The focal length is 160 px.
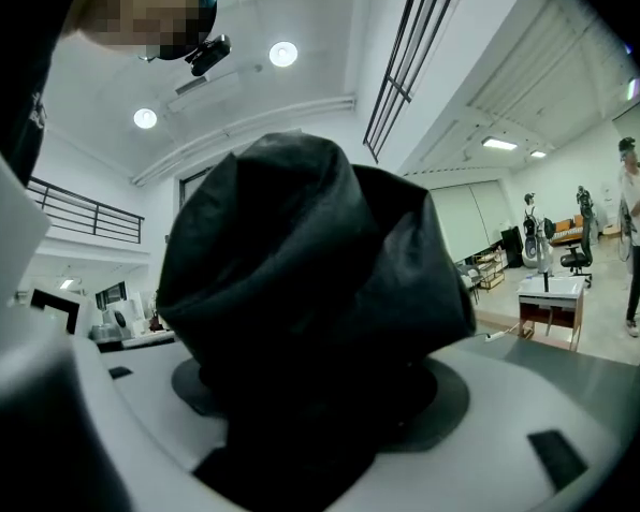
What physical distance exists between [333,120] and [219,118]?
289.8 centimetres

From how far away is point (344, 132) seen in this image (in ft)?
10.62

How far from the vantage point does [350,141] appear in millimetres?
3213

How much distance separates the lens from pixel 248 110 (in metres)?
2.96

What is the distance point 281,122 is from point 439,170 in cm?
392.0

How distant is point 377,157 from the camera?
117.91 inches

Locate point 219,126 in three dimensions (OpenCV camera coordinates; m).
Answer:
(-2.471, -3.205, 2.968)

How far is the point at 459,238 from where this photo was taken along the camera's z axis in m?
3.17

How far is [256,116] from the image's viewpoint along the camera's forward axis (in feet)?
9.29

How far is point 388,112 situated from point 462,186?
290.0cm

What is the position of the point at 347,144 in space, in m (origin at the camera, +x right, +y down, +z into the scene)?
(0.621, -2.518, 3.212)

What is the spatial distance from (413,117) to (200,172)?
493.1cm

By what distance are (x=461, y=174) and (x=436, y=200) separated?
127.7 cm

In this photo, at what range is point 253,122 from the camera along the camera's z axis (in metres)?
2.97

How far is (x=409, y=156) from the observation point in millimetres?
1964

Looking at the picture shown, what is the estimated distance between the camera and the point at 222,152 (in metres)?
3.23

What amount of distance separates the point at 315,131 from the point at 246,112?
5.880ft

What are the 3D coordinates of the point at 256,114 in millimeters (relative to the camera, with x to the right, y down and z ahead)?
(-1480, -3297, 2905)
